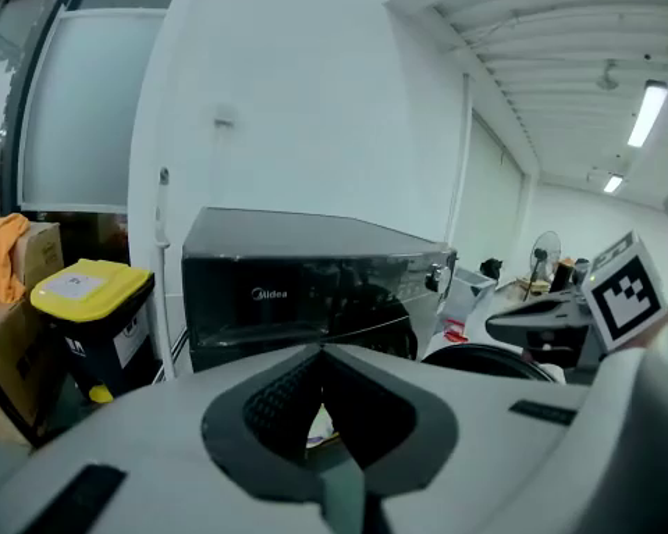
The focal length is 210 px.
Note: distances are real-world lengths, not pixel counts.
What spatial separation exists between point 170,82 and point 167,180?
0.63 metres

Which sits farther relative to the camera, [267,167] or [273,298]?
[267,167]

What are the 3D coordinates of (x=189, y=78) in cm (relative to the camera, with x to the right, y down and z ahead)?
(-57.3, -75.2, 53.3)

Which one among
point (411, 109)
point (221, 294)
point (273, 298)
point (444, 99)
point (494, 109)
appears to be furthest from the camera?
point (494, 109)

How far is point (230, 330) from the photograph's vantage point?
24.9cm

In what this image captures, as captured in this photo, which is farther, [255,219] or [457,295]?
[457,295]

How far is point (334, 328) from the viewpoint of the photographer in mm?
330

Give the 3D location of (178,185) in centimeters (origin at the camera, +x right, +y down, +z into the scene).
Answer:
(-63.5, -32.4, 69.0)

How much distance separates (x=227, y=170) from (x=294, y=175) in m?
0.32

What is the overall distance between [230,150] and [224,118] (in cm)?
14.2

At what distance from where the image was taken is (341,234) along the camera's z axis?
0.46 m

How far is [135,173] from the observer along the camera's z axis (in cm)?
56.6

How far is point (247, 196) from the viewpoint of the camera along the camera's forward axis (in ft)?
2.84

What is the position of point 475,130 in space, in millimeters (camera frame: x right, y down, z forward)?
(1734, -1580, 1970)

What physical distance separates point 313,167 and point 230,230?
0.78 m

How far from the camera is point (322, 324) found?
1.033 feet

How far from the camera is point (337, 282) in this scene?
0.30m

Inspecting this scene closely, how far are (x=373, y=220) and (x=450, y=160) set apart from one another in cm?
102.3

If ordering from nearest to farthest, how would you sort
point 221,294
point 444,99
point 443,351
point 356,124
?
1. point 221,294
2. point 443,351
3. point 356,124
4. point 444,99

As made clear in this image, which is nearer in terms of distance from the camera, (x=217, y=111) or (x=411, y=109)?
(x=217, y=111)

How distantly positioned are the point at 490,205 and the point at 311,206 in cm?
309.7

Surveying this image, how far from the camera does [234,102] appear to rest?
671mm

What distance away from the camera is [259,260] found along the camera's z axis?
9.50 inches
